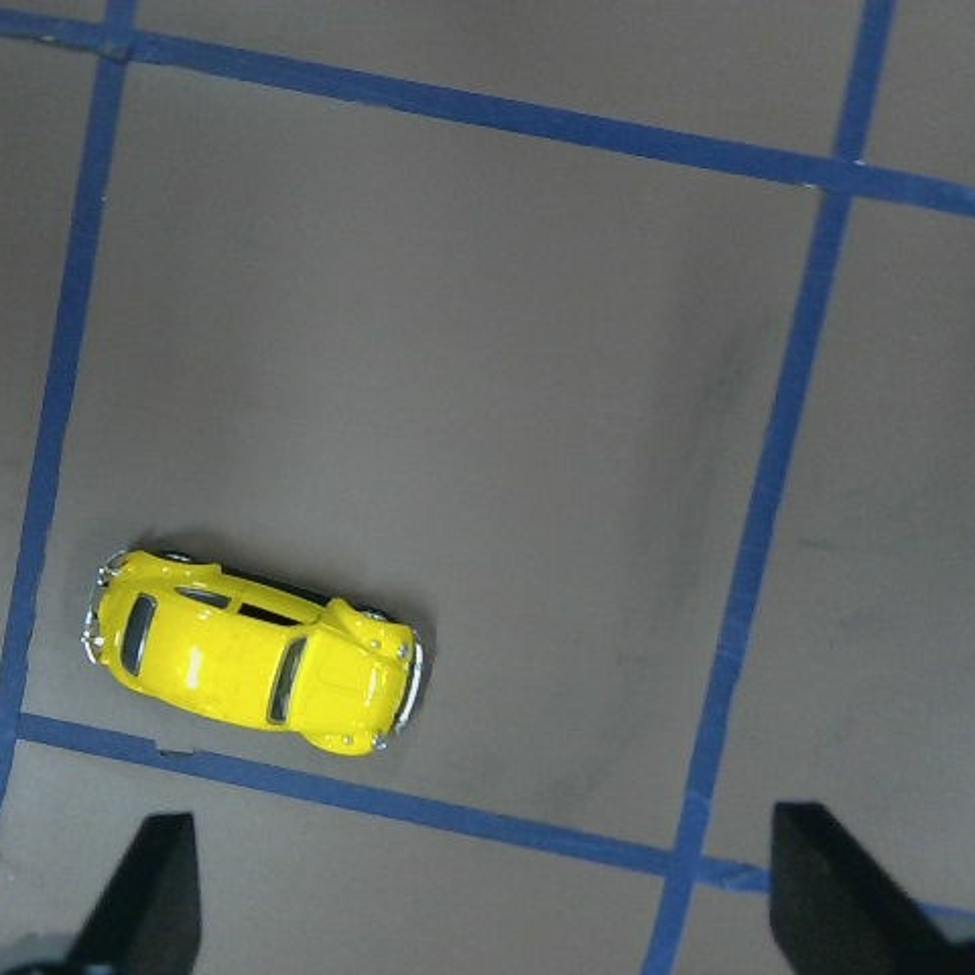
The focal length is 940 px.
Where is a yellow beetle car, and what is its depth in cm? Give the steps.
Pixel: (238, 648)
Endpoints: (91, 605), (415, 697)
Size in the image = √((415 − 91)² + (697 − 605)²) = 337 px
True size ≈ 11.5 cm
Depth = focal length × true size ÷ size in the image = 940 × 11.5 ÷ 337 = 32.1 cm
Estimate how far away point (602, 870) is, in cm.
33.2
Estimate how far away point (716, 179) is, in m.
0.306
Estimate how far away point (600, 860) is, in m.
0.331
